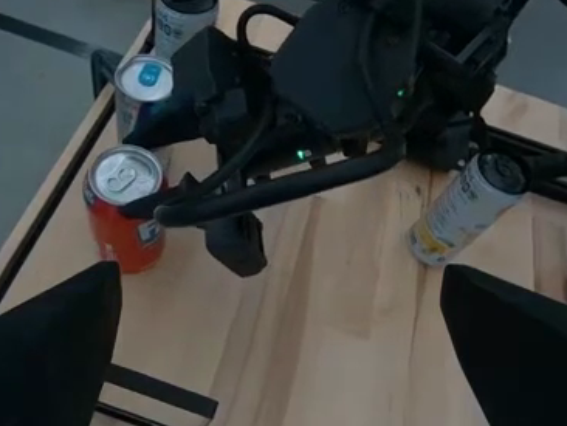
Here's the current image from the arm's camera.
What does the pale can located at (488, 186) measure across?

Approx. 5.2 centimeters

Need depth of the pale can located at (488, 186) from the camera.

Approx. 44.7 centimeters

